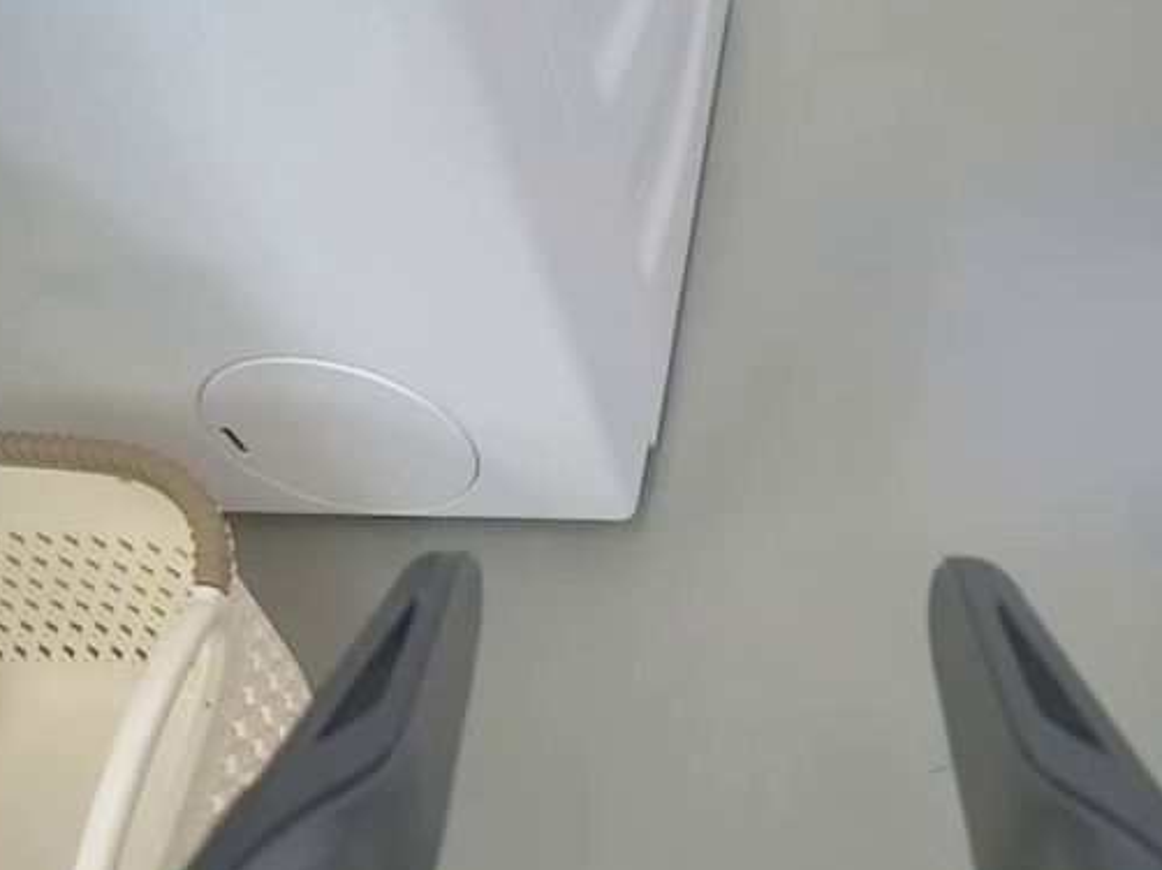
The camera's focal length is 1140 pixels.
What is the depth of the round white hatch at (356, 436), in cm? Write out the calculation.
True span ≈ 10.7 cm
Edges: (207, 429), (473, 442)
Span in the image = sqrt((473 - 207)^2 + (442 - 429)^2) = 266 px
Distance = focal length * true span / span in the image = 1140 * 10.7 / 266 = 45.9 cm
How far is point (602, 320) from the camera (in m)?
0.416
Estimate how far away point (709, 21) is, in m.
0.645
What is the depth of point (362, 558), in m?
0.500
